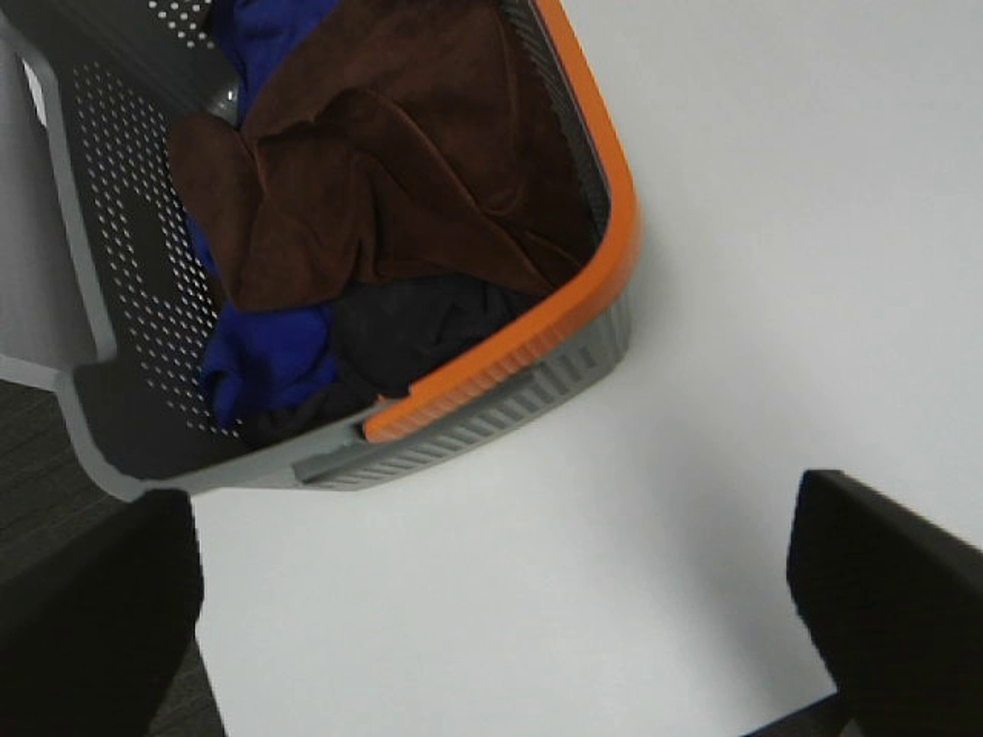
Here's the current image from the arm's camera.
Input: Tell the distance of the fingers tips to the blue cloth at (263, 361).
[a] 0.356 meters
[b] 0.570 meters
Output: [a] 0.356 meters
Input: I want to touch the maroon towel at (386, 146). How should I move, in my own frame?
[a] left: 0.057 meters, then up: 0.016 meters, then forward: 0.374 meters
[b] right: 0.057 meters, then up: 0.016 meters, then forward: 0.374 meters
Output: [a] left: 0.057 meters, then up: 0.016 meters, then forward: 0.374 meters
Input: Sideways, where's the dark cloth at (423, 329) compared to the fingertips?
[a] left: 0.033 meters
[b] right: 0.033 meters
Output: [a] left: 0.033 meters
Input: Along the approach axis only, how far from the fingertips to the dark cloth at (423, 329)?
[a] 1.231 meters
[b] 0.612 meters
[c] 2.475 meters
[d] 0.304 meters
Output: [d] 0.304 meters
